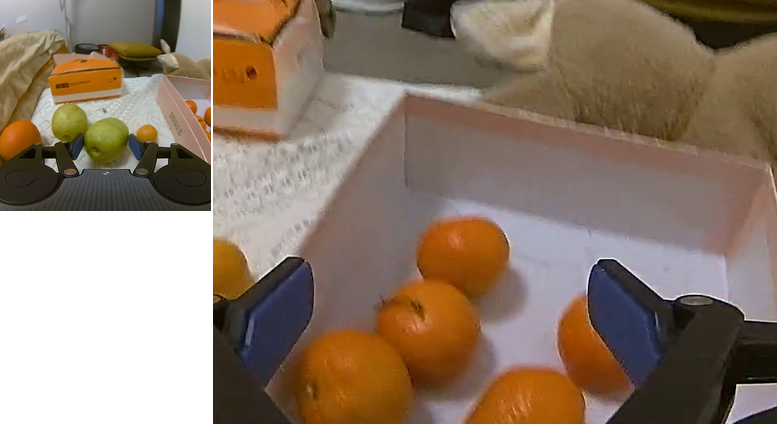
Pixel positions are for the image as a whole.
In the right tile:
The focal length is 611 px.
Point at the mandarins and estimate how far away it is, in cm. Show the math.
Pixel: (430, 325)
Endpoints: (401, 288), (464, 373)
Apparent size = √((464 - 401)² + (373 - 288)²) = 106 px
Actual size ≈ 4.4 cm
Distance = focal length · actual size / apparent size = 611 · 4.4 / 106 = 25.4 cm
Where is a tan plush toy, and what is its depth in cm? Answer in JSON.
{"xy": [725, 88], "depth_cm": 30.3}
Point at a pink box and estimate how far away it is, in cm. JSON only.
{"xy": [352, 204], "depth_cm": 26.8}
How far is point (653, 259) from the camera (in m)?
0.309
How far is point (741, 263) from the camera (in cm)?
28.1
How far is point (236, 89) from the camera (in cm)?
35.8
